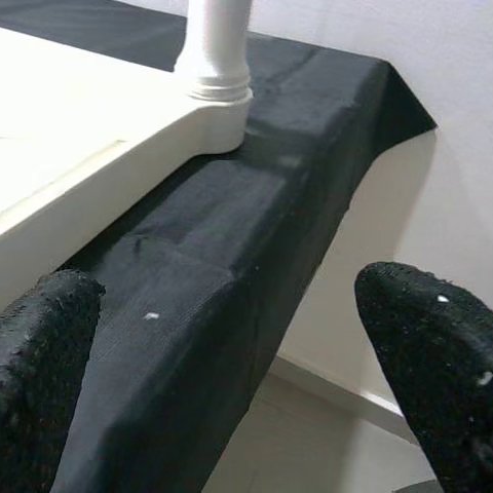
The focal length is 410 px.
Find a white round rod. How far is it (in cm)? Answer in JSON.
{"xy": [213, 67], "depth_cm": 23.2}
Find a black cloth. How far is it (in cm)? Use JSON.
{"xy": [206, 267], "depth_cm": 19.5}
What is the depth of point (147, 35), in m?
0.495
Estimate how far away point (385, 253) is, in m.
0.632
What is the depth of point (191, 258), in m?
0.199
